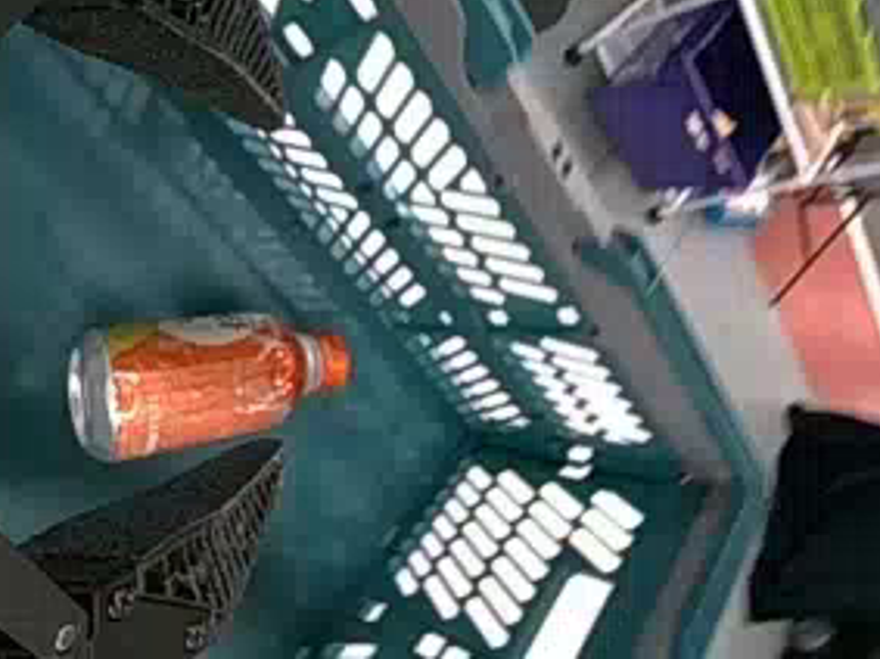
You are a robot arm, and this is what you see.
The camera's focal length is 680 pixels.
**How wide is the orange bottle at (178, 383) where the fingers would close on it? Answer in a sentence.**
The real-world width of the orange bottle at (178, 383) is close to 2.4 in.

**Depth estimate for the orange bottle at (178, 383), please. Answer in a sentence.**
The orange bottle at (178, 383) appears at a camera distance of 12.4 in.

